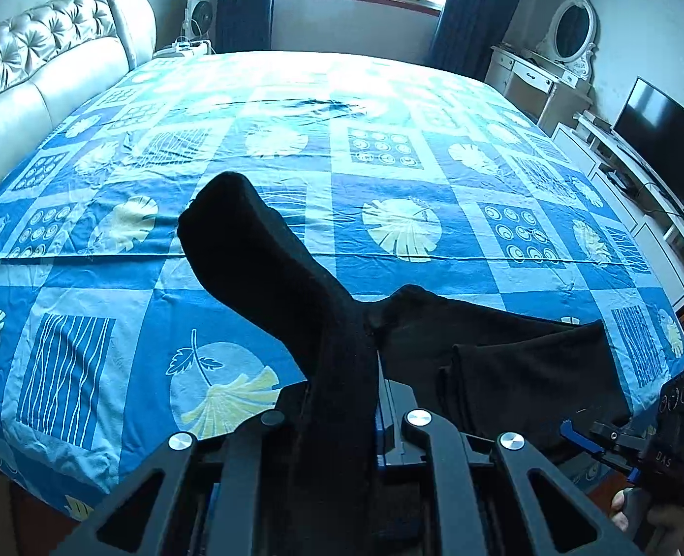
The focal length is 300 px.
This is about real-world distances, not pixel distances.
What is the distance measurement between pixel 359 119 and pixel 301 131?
0.513 feet

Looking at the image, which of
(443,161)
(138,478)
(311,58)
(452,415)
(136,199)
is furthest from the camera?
(311,58)

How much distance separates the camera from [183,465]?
5.7 centimetres

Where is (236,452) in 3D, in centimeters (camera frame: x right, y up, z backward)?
(-2.7, -4.5, -6.6)

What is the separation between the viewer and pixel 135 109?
631 mm

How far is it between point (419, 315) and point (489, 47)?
10.132ft

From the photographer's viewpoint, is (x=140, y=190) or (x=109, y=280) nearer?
(x=109, y=280)

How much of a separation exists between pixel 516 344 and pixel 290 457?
0.956 ft

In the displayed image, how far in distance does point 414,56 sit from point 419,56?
2.31 inches

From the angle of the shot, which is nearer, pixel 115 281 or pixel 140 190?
pixel 115 281

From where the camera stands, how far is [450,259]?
1.275 ft

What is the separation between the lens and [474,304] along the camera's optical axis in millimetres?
324

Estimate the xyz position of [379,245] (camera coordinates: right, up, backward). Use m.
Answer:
(0.047, 0.042, -0.383)

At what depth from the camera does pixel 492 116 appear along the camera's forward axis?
853mm

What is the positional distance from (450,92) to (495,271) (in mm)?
923

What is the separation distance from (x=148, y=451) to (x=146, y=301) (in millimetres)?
166

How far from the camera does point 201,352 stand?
269 millimetres

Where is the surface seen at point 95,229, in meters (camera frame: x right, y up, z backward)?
(-0.380, 0.077, -0.350)

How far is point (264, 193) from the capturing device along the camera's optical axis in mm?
427

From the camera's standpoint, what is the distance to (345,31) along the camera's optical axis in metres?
2.050

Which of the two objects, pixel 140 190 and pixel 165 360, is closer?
pixel 165 360

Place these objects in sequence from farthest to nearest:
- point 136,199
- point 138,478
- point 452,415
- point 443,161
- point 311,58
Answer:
point 311,58 → point 443,161 → point 136,199 → point 452,415 → point 138,478

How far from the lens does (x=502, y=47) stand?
1881 mm
